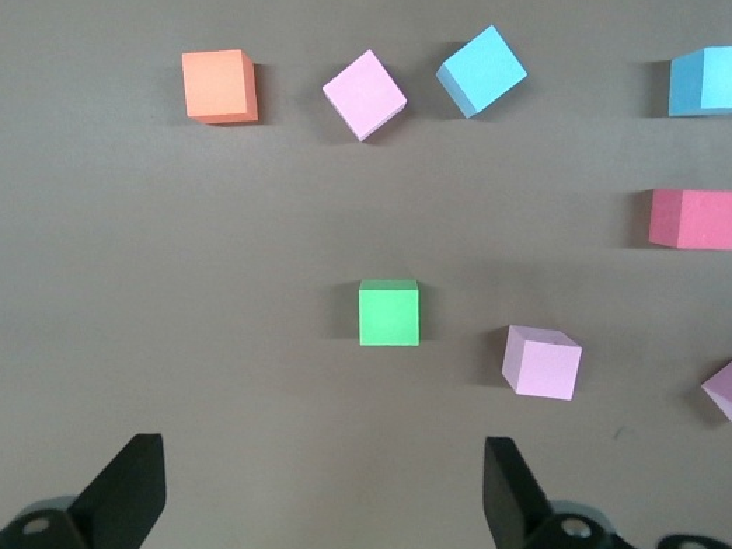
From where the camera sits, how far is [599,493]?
670 millimetres

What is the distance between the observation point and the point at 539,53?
58.5 cm

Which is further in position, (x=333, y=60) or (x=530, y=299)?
(x=530, y=299)

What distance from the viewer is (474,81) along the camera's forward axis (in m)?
0.530

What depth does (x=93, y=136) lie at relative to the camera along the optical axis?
0.597 meters

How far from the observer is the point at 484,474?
0.502ft

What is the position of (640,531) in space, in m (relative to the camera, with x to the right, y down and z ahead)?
(0.339, 0.318, 0.679)

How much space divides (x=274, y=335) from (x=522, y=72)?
390mm

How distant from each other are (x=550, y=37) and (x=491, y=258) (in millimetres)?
248

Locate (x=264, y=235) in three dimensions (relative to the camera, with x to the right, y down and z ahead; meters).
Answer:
(-0.116, -0.044, 0.616)

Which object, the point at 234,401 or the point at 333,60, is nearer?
the point at 333,60

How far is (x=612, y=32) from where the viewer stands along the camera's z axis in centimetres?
58.2

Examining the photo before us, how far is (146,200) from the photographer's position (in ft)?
1.998

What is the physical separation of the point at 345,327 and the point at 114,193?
0.996 feet

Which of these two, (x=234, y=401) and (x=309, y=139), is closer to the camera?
(x=309, y=139)

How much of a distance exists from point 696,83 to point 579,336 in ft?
0.963

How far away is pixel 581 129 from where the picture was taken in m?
0.599

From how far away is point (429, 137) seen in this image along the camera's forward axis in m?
0.599

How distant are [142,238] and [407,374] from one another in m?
0.344

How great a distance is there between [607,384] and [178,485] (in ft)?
1.745

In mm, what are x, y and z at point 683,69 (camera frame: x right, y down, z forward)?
(333, -215, 565)
